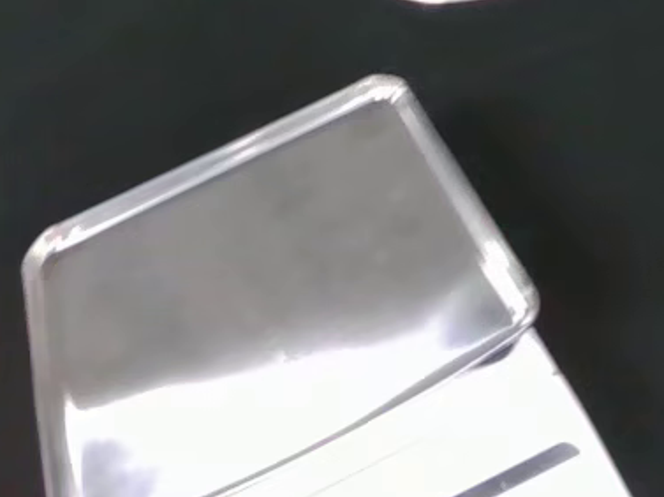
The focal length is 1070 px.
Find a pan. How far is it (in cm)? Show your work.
Location: (273, 282)
Opposite edges: (37, 411), (478, 199)
Size in the image = sqrt((478 - 37)^2 + (411 - 199)^2) = 489 px
True size: about 18.7 cm
Depth = focal length * true size / size in the image = 1070 * 18.7 / 489 = 40.9 cm
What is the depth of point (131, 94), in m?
0.608
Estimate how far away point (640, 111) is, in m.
0.442
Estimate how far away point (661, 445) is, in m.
0.343
